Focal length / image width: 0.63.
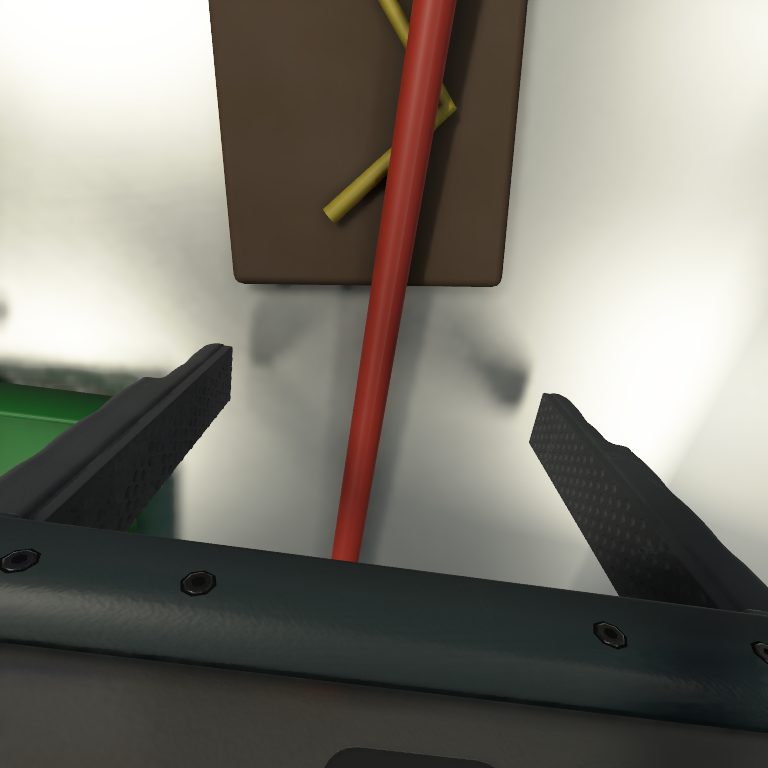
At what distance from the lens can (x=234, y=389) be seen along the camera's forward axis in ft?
0.742

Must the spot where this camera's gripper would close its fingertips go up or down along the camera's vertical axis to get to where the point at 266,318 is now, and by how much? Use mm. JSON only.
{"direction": "up", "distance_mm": 33}

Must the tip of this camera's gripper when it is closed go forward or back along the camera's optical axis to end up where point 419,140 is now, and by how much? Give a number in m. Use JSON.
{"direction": "back", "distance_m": 0.041}

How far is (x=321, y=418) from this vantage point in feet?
0.756

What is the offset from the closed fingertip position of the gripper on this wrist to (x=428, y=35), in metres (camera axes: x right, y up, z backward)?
(0.013, 0.115, 0.052)

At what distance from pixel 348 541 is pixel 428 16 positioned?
0.206 metres

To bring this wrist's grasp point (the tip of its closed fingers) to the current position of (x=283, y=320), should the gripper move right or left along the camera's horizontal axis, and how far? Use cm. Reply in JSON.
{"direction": "left", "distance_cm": 4.4}

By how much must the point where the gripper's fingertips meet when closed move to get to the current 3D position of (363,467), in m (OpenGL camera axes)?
(-0.010, -0.032, -0.009)

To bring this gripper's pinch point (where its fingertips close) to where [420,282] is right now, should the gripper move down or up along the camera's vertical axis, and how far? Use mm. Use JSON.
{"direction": "up", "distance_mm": 46}

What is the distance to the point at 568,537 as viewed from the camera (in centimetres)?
25.2

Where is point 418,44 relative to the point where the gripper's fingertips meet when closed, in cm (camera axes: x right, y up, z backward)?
(1.0, 11.3, 5.1)

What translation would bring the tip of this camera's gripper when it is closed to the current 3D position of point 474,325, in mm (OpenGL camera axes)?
(38, 30, -6)

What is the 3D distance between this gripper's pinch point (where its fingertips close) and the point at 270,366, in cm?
5.5

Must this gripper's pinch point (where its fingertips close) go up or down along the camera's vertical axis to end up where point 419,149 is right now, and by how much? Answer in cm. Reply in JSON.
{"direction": "up", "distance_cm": 8.5}

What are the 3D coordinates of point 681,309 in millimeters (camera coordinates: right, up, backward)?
(127, 32, -211)

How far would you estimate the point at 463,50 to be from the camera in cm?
17.2

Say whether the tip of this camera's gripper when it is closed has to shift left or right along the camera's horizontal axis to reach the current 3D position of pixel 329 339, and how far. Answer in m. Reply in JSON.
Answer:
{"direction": "left", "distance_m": 0.025}

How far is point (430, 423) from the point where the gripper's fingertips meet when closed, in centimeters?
3.4
